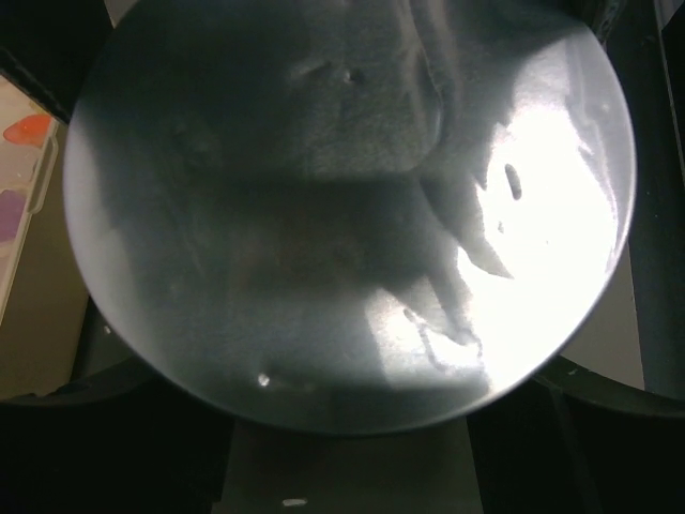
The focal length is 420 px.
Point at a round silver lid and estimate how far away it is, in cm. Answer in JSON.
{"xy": [348, 211], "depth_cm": 6.0}
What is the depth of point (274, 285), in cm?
5.8
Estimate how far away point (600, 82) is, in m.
0.06
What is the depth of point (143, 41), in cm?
6.7
